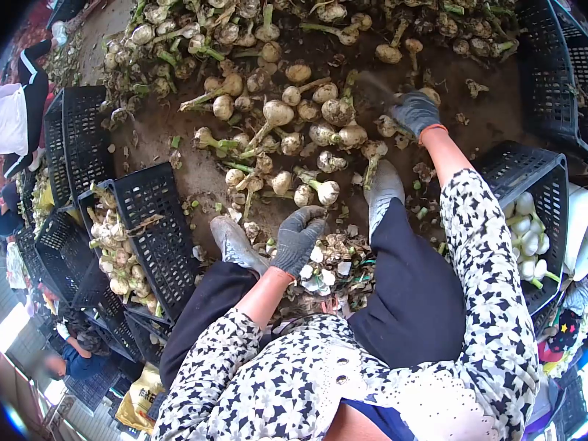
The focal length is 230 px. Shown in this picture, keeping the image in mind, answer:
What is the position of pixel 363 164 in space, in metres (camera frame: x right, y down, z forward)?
(0.160, -0.131, 0.496)

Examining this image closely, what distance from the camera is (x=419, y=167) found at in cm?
48.1

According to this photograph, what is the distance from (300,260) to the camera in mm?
353

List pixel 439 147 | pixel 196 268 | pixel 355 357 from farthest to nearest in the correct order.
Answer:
1. pixel 196 268
2. pixel 439 147
3. pixel 355 357

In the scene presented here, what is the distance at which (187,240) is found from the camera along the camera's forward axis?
2.251 feet

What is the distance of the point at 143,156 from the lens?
0.64 meters

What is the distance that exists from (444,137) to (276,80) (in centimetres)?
37.5

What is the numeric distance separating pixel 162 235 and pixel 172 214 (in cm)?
8.5

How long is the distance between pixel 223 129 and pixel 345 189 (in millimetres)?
352

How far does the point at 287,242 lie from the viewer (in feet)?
1.17

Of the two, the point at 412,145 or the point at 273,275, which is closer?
the point at 273,275

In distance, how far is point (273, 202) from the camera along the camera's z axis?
592mm

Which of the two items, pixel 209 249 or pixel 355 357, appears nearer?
pixel 355 357

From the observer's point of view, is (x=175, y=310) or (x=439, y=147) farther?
(x=175, y=310)

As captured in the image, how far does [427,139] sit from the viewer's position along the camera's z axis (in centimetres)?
29.7

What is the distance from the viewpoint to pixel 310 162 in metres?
0.52

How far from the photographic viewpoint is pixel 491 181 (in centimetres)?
32.7

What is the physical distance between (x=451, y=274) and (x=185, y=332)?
18.94 inches

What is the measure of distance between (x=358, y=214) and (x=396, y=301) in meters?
0.37

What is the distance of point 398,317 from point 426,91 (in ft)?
1.45

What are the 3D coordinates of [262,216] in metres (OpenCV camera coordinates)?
(-0.087, -0.011, 0.613)

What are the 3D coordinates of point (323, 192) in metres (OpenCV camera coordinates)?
(0.065, -0.063, 0.498)

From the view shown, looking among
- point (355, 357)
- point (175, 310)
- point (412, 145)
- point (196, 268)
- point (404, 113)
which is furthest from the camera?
point (196, 268)
